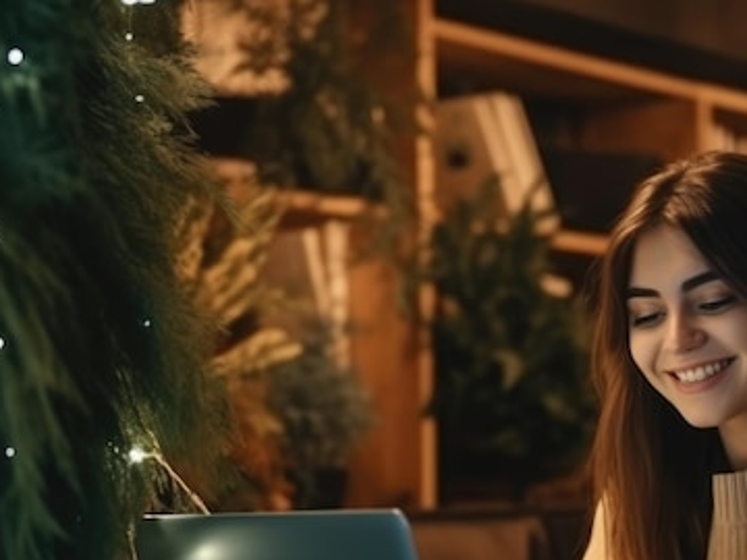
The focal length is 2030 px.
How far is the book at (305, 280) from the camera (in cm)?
358.0
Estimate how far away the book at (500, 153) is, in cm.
407.0
